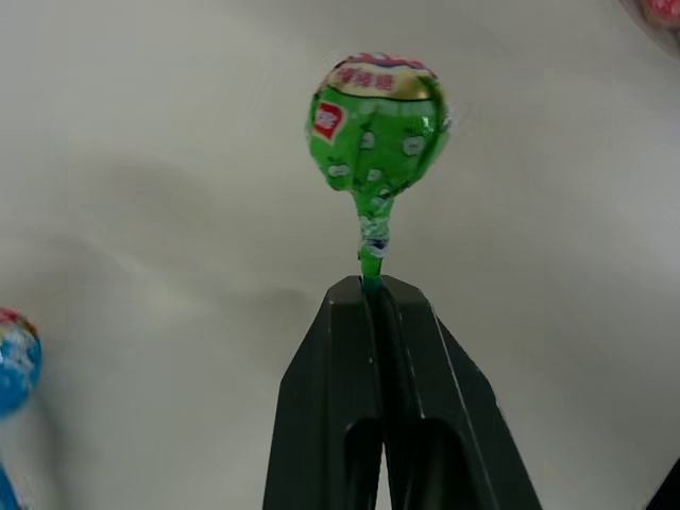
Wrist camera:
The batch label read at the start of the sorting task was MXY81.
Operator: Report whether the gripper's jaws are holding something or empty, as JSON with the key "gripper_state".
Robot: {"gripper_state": "holding something"}
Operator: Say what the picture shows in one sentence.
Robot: A black gripper is holding a lollipop in a shiny green wrapper over a whitish surface, with other colourful items partly in view at the edges.
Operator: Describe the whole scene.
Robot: A dark gripper holds a green-wrapped lollipop by its lower end above a plain, pale surface. A blue-wrapped round item is partly visible at the left edge, with another bit of blue below it. Part of a reddish-pink object shows in the top right corner.
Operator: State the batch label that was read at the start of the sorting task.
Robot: The batch label was MXY81.
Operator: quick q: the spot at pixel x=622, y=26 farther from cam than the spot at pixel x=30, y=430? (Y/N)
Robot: Y.
